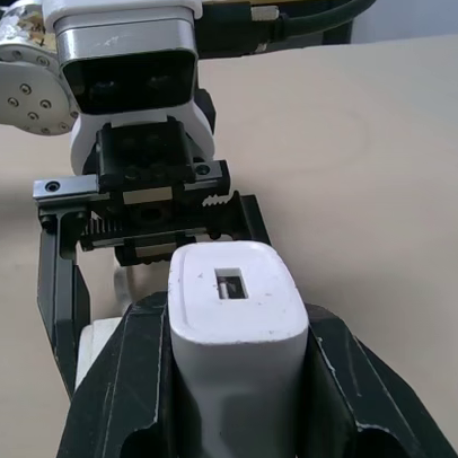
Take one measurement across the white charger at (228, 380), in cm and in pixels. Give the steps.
Actual size ≈ 2.0 cm
Opposite edges: (177, 380), (300, 380)
Apparent size = 300 − 177 = 123 px
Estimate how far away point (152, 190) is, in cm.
16.5
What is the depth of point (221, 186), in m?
0.170
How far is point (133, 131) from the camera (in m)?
0.172
